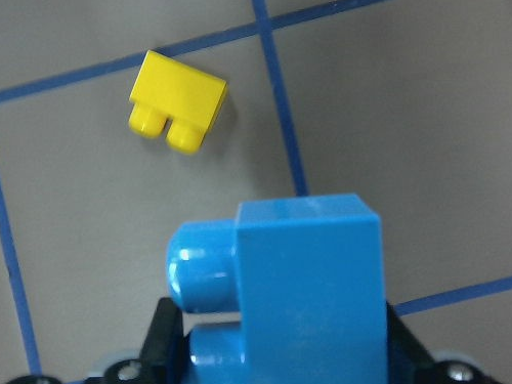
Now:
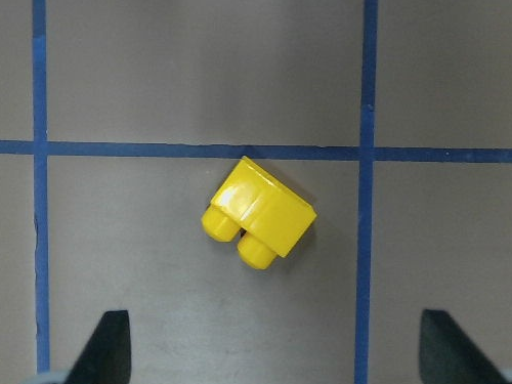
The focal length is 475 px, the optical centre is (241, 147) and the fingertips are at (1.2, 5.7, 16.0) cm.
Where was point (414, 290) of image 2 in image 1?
[339, 141]
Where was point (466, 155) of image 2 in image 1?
[352, 2]
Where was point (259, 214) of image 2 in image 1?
[175, 96]
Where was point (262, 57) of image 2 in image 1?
out of view
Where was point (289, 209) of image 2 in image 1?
[201, 86]
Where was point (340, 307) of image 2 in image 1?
[277, 175]
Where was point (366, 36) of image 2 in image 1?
out of view
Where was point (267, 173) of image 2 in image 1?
[175, 61]
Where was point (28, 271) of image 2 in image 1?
out of view
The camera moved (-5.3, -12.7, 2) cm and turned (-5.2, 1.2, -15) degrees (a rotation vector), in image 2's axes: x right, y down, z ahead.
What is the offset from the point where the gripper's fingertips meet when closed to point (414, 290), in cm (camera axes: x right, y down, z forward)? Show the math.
Match in image 1: (339, 141)
Lens distortion: small
Without the rotation = (339, 141) rotated by (5.2, -1.2, 15) degrees = (333, 123)
Disparity in y = 123 - 290 = -167 px
Pixels from centre = 123 - 147 = -24 px
Depth = (focal length * move down - pixels from centre * move ahead) / disparity = (475 * (-12.7) - (-24) * 2) / (-167) = (-6032.5 - (-48)) / (-167) = -5984.5 / (-167) = 35.8 cm
Right of the camera = (x - centre x) * depth / focal length = (414 - 241) * 35.8 / 475 = 13.0 cm
Down from the camera = (y - centre y) * depth / focal length = (290 - 147) * 35.8 / 475 = 10.8 cm
From the fingertips = (right, down, depth) - fingertips = (13.0, 10.8, 35.8) - (1.2, 5.7, 16.0) = (11.8, 5.1, 19.8) cm
Would closing now pinch that exact spot? no
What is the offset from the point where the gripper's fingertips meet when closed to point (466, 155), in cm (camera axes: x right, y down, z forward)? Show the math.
Match in image 1: (352, 2)
Lens distortion: small
Without the rotation = (352, 2) rotated by (5.2, -1.2, 15) degrees = (385, -11)
Disparity in y = -11 - 155 = -166 px
Pixels from centre = -11 - 147 = -158 px
Depth = (focal length * move down - pixels from centre * move ahead) / disparity = (475 * (-12.7) - (-158) * 2) / (-166) = (-6032.5 - (-316)) / (-166) = -5716.5 / (-166) = 34.4 cm
Right of the camera = (x - centre x) * depth / focal length = (466 - 241) * 34.4 / 475 = 16.3 cm
Down from the camera = (y - centre y) * depth / focal length = (155 - 147) * 34.4 / 475 = 0.6 cm
From the fingertips = (right, down, depth) - fingertips = (16.3, 0.6, 34.4) - (1.2, 5.7, 16.0) = (15.1, -5.1, 18.4) cm
Would closing now pinch that exact spot? no
